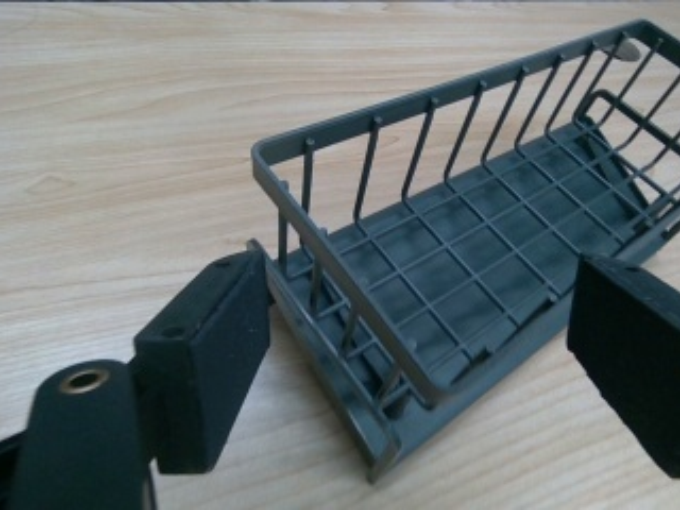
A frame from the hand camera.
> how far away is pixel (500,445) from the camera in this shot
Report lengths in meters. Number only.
0.201
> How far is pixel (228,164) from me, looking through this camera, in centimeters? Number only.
27.2
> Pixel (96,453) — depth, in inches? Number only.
2.1
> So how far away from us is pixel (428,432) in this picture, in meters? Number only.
0.186
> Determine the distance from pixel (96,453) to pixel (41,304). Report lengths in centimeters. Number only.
18.9
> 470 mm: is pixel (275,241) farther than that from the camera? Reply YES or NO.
NO
